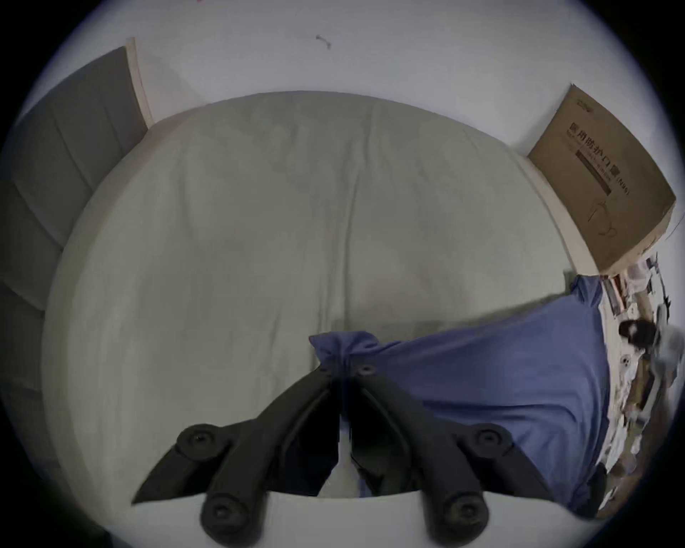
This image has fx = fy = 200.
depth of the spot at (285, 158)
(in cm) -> Roughly 23.7 centimeters from the viewpoint.
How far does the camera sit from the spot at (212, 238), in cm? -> It's about 17.2 centimeters away.
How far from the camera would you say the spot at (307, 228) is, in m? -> That's 0.188 meters.
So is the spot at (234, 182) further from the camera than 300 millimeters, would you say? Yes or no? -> No
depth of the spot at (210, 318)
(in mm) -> 140 millimeters from the camera.
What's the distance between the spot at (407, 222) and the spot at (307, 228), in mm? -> Around 105 millimeters.
